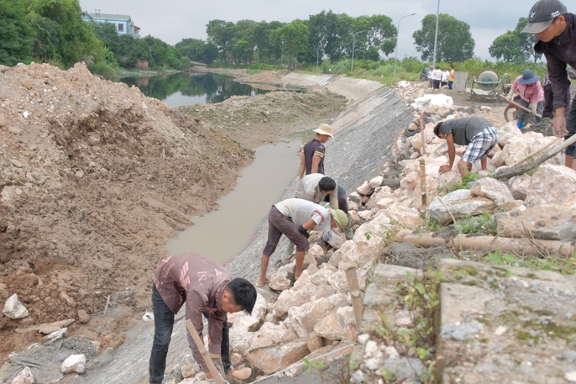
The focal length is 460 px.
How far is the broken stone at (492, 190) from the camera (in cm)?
367.8
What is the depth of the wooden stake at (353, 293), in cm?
245.3
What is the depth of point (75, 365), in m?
4.938
